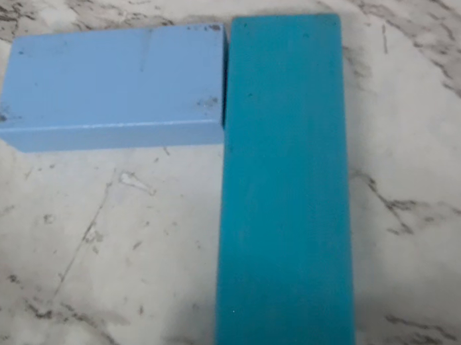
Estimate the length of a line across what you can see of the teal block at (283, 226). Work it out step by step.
Actual size: about 2.8 cm
Edges: (221, 228), (349, 224)
Size in the image = sqrt((349 - 221)^2 + (228 - 224)^2) = 128 px
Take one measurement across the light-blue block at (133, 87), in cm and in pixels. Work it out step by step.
Actual size: about 6.0 cm
Edges: (1, 93), (223, 83)
Size in the image = sqrt((223 - 1)^2 + (93 - 83)^2) = 222 px
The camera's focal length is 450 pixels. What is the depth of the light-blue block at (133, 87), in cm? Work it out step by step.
Depth = focal length * actual size / size in the image = 450 * 6.0 / 222 = 12.2 cm
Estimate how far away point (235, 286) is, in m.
0.095
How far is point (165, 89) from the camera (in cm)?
11.2
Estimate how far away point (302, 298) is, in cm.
9.3
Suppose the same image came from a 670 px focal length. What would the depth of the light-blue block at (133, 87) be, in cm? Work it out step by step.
Depth = focal length * actual size / size in the image = 670 * 6.0 / 222 = 18.1 cm
